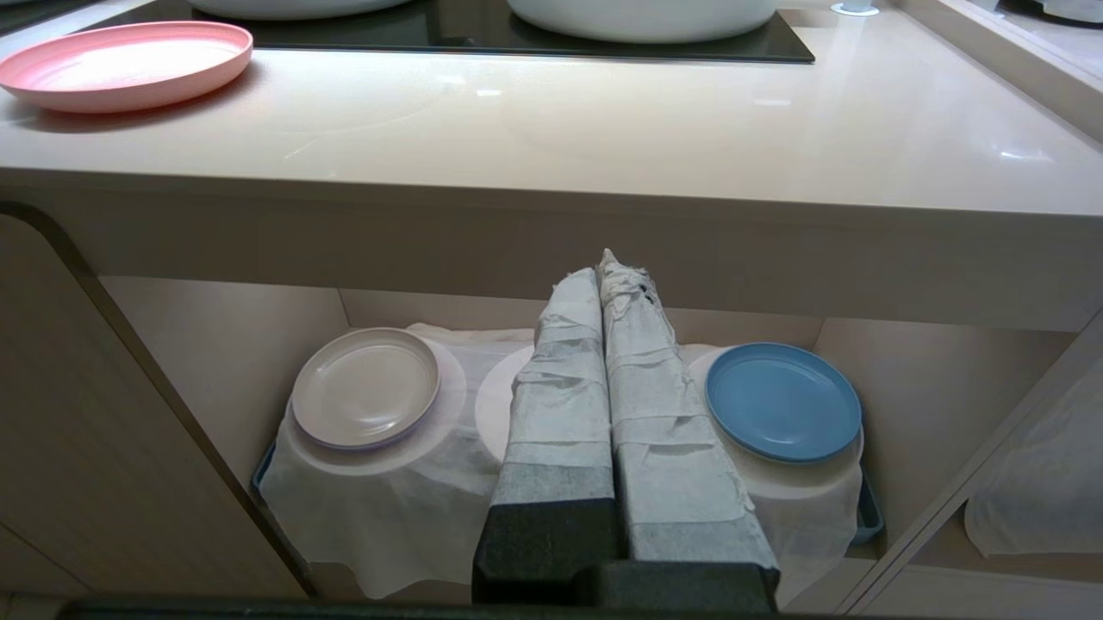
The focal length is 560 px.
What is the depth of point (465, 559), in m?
0.678
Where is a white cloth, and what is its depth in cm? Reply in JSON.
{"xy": [378, 508], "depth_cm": 67.5}
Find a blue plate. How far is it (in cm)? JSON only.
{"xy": [783, 401], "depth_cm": 73.8}
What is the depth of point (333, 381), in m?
0.756
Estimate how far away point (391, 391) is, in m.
0.747
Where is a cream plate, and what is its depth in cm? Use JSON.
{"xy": [366, 401], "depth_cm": 73.8}
